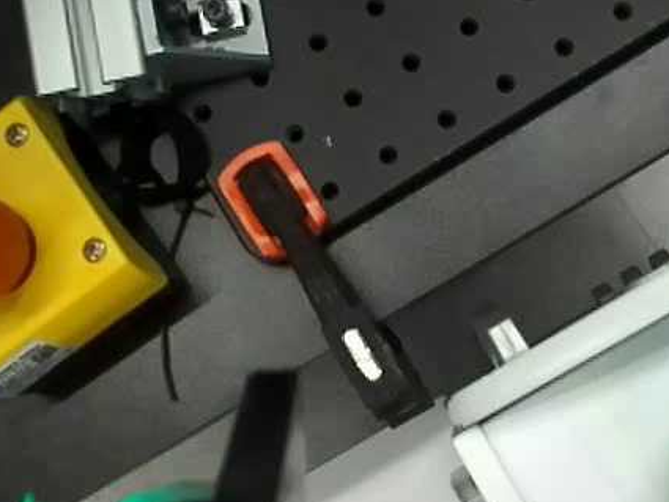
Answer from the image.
- I'd like the distance from the camera to the surface at (402, 109).
A: 41.3 inches B: 17.0 inches C: 26.5 inches
- B
- Depth reading at the surface at (19, 417)?
A: 32.5 inches B: 5.2 inches C: 17.6 inches D: 9.6 inches
- C
- How far is it from the surface at (348, 312) over to the surface at (131, 228)?
A: 1.1 inches B: 2.0 inches C: 0.6 inches D: 3.9 inches
- D
